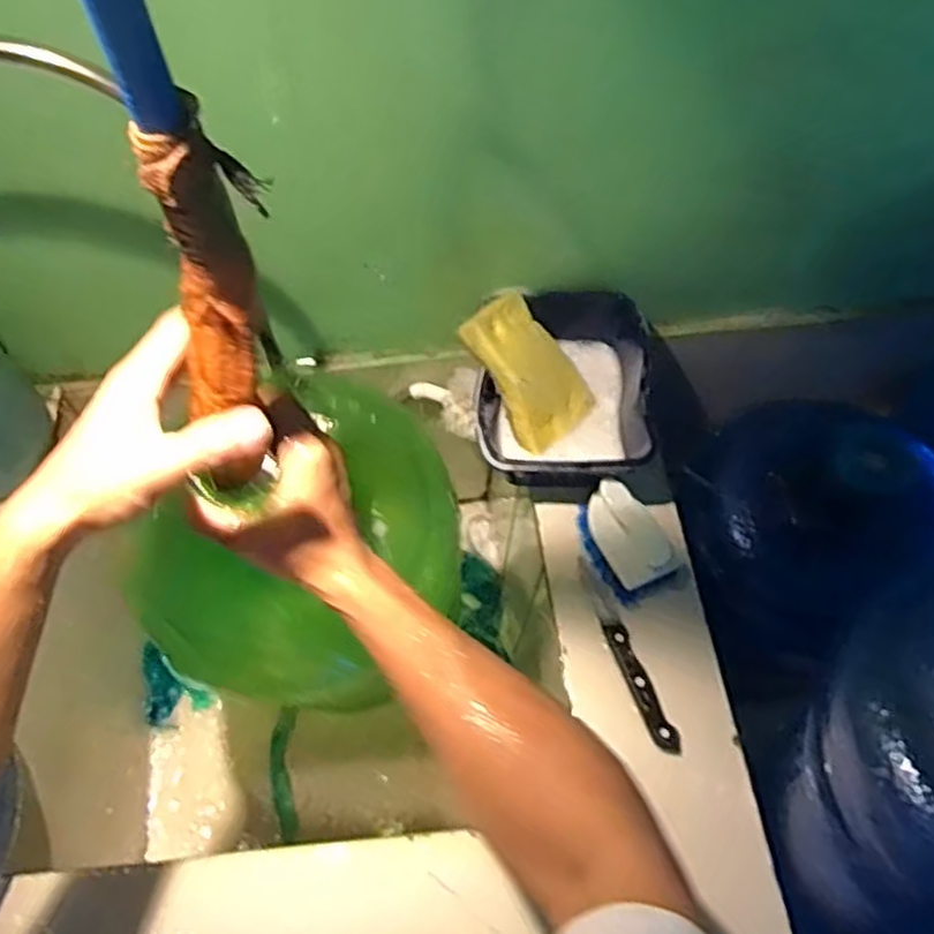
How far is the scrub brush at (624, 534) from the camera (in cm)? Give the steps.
Edge pixels: (599, 483), (672, 578)
Physical size across the view ≈ 11.0 cm
Size in the image = sqrt((672 - 599)^2 + (578 - 483)^2) = 120 px
Focal length ≈ 770 px
Distance from the camera = focal length * physical size / size in the image = 770 * 11.0 / 120 = 70.6 cm
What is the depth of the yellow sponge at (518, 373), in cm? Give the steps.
Edge pixels: (482, 305), (567, 434)
Physical size across the view ≈ 14.9 cm
Size in the image = sqrt((567 - 482)^2 + (434 - 305)^2) = 154 px
Distance from the camera = focal length * physical size / size in the image = 770 * 14.9 / 154 = 74.5 cm
